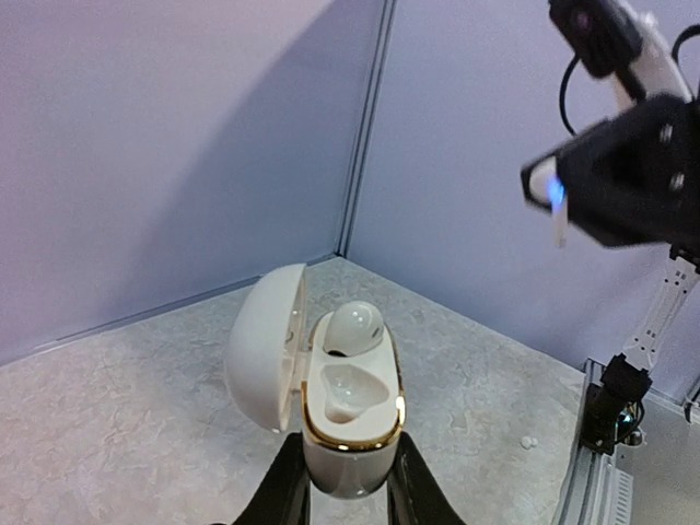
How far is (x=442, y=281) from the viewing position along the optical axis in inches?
36.57

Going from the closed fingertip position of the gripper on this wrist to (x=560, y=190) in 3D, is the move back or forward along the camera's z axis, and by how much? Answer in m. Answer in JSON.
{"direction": "forward", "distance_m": 0.033}

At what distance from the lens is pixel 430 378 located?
23.77 inches

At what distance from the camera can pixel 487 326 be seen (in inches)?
34.34

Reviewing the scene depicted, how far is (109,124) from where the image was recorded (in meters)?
0.46

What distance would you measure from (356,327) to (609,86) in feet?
2.71

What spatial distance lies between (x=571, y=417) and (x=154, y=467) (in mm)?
655

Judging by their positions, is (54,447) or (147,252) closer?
(54,447)

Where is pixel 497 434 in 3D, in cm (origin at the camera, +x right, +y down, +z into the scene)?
(23.0, 27.2, 49.4)

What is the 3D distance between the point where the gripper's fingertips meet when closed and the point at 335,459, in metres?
0.03

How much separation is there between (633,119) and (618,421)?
65.6 centimetres

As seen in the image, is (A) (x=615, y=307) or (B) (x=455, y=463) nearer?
(B) (x=455, y=463)

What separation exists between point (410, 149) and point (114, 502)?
0.92 metres

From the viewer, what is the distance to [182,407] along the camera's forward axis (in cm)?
44.6

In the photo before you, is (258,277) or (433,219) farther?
(433,219)

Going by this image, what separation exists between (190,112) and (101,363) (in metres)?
0.44

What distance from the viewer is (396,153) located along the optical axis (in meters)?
0.94

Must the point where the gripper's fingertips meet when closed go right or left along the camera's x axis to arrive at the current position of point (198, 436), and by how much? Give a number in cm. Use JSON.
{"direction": "left", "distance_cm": 18.8}

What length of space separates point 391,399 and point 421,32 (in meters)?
0.96

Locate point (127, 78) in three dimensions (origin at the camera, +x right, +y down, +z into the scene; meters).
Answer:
(-0.333, -0.272, 0.455)

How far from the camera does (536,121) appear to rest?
703mm

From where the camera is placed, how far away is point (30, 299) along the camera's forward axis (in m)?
0.44

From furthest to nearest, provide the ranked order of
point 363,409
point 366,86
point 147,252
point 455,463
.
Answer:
point 366,86 → point 147,252 → point 455,463 → point 363,409

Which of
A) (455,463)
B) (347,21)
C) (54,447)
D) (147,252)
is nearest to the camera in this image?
(54,447)

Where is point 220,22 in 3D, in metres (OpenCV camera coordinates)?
(-0.219, -0.407, 0.533)

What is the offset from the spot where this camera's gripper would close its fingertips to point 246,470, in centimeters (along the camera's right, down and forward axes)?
(-11.8, 20.0, 28.7)

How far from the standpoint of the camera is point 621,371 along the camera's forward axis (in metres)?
0.48
